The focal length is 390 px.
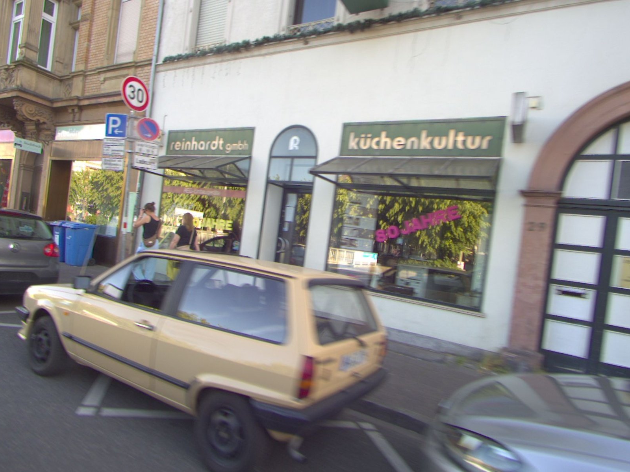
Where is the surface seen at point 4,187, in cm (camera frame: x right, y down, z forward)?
(-1220, -183, 1501)

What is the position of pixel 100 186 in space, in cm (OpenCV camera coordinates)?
(-755, -168, 1355)

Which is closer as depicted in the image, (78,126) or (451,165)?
(451,165)

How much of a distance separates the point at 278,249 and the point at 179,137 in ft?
12.0

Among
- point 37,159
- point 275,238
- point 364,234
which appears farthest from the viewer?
point 37,159

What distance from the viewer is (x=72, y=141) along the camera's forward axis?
37.3 ft

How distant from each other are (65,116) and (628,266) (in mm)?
14080

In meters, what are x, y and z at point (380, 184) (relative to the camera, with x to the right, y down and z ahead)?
(1.22, -0.92, 7.29)

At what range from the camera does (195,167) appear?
24.8 ft

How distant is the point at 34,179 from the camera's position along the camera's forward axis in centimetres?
1319

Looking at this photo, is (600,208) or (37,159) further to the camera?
(37,159)

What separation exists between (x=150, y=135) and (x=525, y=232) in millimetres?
6452

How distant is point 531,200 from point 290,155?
468cm

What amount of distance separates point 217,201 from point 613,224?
8.67 metres

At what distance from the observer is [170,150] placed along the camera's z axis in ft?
30.9

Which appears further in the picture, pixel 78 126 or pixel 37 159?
pixel 37 159

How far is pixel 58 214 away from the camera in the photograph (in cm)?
1222

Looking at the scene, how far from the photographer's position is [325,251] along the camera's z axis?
7.18m

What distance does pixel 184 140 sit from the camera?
920 centimetres

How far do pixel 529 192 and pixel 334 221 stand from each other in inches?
125

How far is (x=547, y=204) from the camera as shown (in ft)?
18.0

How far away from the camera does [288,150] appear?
332 inches

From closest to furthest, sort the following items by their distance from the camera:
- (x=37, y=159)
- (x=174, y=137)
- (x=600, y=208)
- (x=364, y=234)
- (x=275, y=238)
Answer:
(x=600, y=208), (x=364, y=234), (x=275, y=238), (x=174, y=137), (x=37, y=159)
